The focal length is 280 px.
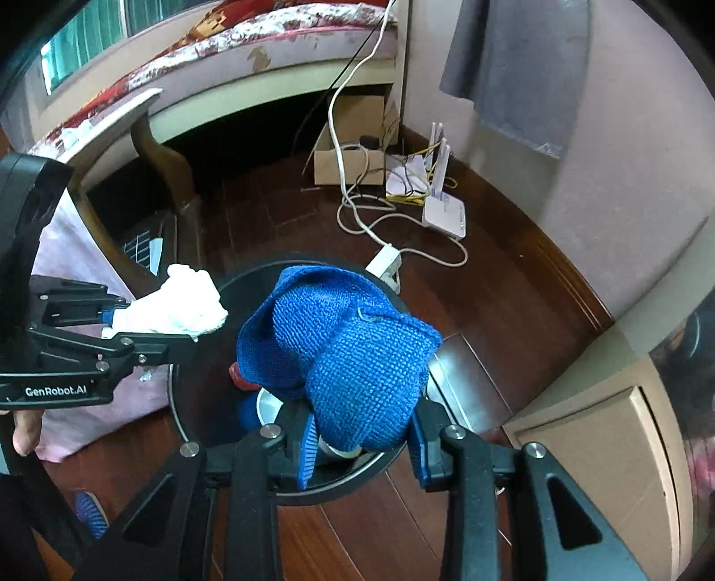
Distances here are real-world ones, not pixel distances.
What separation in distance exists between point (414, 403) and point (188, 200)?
2.578ft

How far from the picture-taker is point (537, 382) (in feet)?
1.474

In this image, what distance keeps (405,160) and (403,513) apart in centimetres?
90.9

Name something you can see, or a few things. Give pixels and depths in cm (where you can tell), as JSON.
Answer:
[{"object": "blue knitted cloth", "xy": [349, 343], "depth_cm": 8.7}, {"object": "crumpled white tissue wad", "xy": [179, 303], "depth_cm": 13.4}, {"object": "cabinet", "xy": [593, 446]}, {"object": "white router", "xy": [444, 214], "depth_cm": 62.6}, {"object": "round black trash bin", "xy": [187, 428], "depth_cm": 19.1}]

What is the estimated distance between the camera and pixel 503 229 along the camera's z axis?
64.3 cm

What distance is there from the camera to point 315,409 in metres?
0.085

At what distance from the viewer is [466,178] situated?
70.9 centimetres

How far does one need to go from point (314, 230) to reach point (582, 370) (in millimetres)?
643

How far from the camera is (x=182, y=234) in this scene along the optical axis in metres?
0.547

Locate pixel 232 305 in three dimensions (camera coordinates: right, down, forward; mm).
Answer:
(-147, -3, 292)

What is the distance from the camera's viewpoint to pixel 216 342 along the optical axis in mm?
292

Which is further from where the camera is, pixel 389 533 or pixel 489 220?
pixel 489 220

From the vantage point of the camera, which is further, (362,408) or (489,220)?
(489,220)

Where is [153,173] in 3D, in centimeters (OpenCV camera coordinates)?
(-52.8, -34.4, 48.6)

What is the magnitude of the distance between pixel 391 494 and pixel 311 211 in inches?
26.44

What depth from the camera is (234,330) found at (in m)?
0.317

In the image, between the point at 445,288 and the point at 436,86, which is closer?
the point at 445,288

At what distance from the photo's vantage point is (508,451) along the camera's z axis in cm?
6.8
